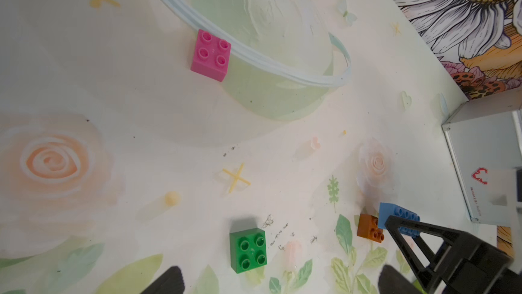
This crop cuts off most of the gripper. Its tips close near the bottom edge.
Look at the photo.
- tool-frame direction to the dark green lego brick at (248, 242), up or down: Down
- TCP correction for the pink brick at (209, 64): Left: 7.0 cm / up: 7.9 cm
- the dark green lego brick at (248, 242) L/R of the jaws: Left
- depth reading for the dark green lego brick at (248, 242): 19.3 cm
